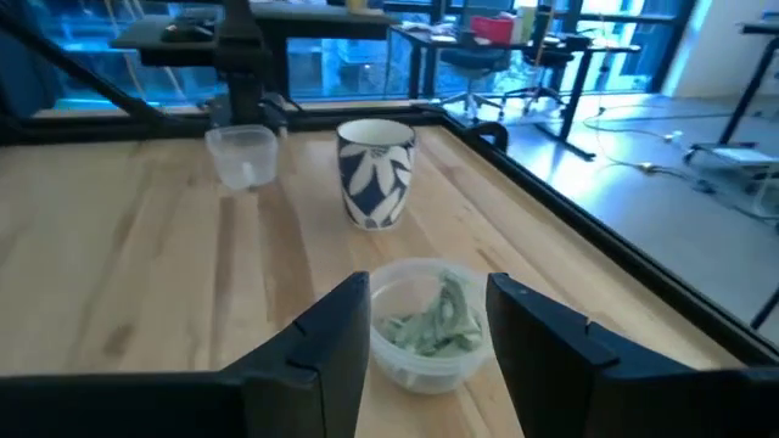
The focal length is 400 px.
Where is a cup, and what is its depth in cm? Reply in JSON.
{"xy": [377, 150], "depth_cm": 39.2}
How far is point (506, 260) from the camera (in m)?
0.420
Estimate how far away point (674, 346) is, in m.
0.329
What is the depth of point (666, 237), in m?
1.981
